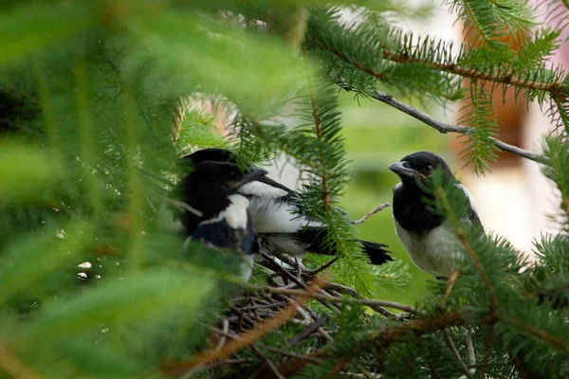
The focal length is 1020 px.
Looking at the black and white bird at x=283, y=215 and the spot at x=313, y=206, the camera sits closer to the spot at x=313, y=206.
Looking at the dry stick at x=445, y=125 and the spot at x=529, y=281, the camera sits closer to the spot at x=529, y=281.
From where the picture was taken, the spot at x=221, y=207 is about 38 in away.
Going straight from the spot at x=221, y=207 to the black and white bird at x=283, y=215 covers 8 in.
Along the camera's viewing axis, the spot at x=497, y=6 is 36 in out.
